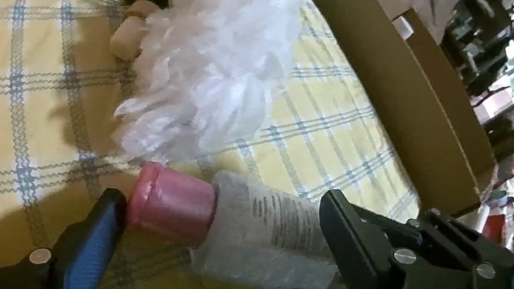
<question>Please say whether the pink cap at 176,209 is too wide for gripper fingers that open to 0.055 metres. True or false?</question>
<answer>false</answer>
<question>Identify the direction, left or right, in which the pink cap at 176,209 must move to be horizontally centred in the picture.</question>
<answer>right</answer>
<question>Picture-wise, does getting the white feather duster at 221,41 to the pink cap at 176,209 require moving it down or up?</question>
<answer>down</answer>
